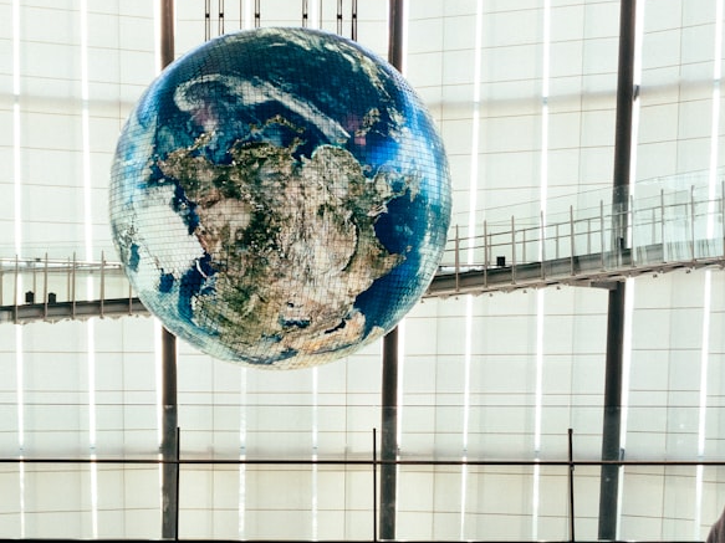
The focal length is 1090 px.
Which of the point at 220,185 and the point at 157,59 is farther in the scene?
the point at 157,59

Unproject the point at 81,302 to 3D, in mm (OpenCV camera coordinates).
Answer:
(-4496, 503, 17280)

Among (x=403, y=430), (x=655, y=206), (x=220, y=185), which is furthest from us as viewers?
(x=403, y=430)

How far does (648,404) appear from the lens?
20.0m

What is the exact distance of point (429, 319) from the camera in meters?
21.1

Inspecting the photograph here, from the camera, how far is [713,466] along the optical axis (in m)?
14.2

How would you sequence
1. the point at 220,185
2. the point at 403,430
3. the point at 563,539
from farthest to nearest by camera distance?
the point at 403,430 → the point at 563,539 → the point at 220,185

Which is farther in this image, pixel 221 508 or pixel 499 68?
pixel 499 68

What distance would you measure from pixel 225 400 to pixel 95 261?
461cm

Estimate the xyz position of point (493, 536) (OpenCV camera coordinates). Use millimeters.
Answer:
(1451, 2965, 12596)

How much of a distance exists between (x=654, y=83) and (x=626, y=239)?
467 cm

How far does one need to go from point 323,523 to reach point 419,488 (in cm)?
139

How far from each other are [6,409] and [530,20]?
477 inches

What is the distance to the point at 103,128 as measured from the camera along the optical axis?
67.7 feet

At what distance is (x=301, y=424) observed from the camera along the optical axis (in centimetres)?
2086

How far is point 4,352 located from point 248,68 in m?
15.8

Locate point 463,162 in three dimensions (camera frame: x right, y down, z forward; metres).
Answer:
(1.89, -2.07, 20.82)

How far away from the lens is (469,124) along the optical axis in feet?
68.0

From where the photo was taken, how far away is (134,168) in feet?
19.3

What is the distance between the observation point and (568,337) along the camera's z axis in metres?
20.7

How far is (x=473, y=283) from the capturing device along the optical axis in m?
17.5

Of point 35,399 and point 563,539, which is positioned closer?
point 563,539

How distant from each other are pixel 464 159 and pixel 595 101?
258cm
